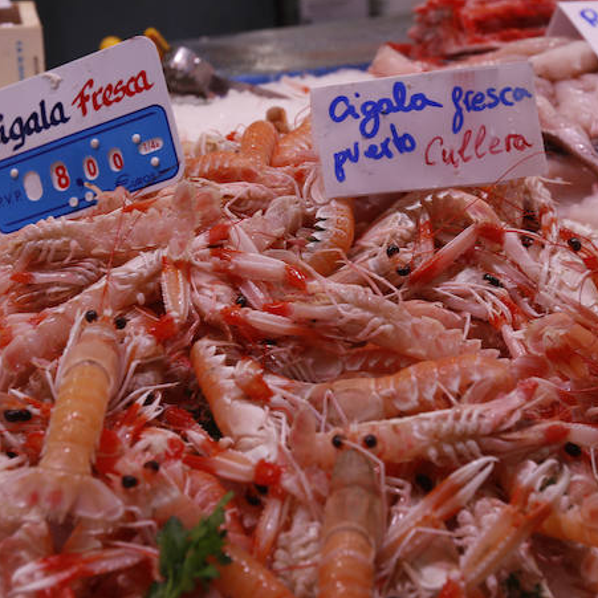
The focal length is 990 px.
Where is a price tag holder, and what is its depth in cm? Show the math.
Position in the image: (427, 130)
Edge pixels: (316, 141), (538, 119)
Span in the image = sqrt((538 - 316)^2 + (141 - 119)^2) = 223 px
Actual span ≈ 12.5 cm
Distance from the camera = focal length * actual span / span in the image = 990 * 12.5 / 223 = 55.5 cm
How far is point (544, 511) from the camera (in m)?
0.395
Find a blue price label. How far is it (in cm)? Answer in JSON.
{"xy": [76, 135], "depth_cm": 57.1}
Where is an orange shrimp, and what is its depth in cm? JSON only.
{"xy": [451, 430], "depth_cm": 42.6}
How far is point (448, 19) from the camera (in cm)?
93.9
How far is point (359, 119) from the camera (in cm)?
54.7
